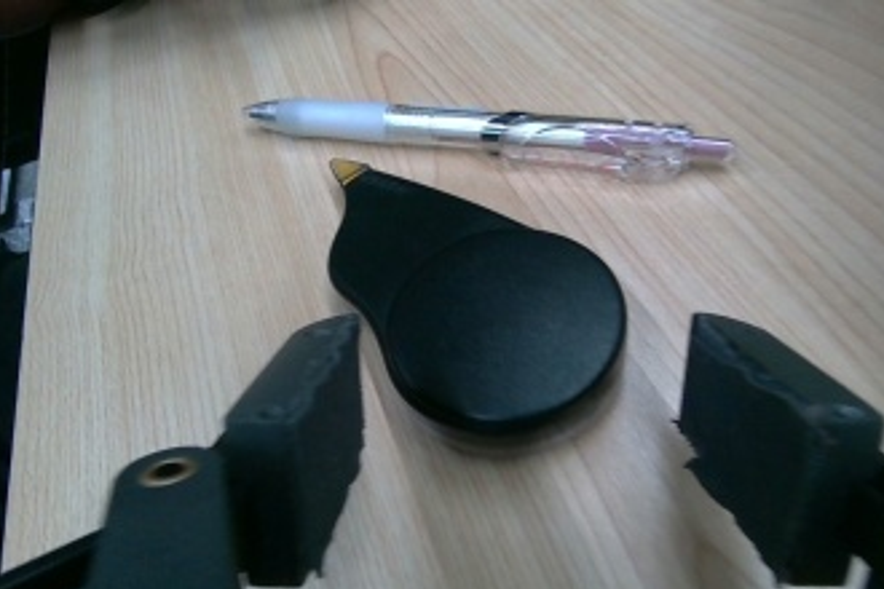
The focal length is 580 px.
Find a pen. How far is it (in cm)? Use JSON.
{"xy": [641, 151], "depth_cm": 14.7}
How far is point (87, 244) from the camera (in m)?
0.17
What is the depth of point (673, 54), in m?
0.18
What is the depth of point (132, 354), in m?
0.15
